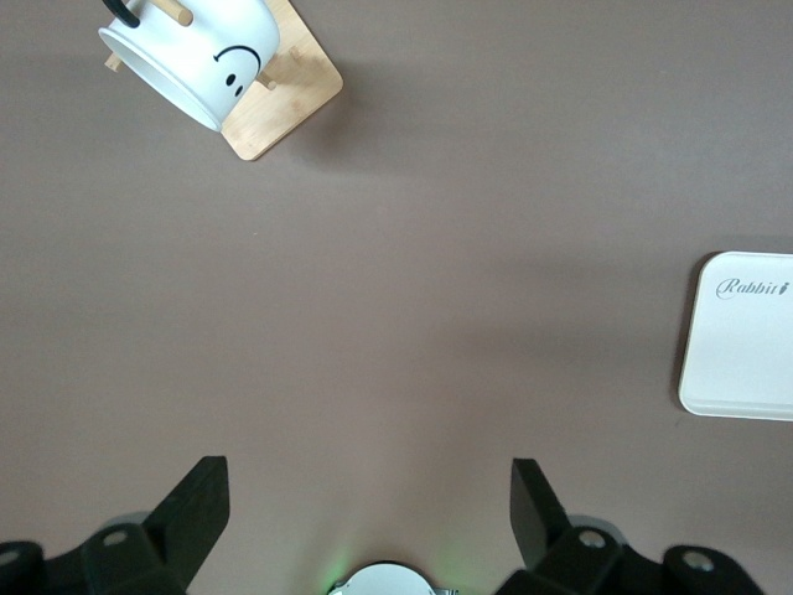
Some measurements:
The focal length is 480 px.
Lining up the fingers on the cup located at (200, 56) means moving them 12.3 cm left and 21.1 cm up.
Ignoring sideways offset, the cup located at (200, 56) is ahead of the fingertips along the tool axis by 17.0 cm.
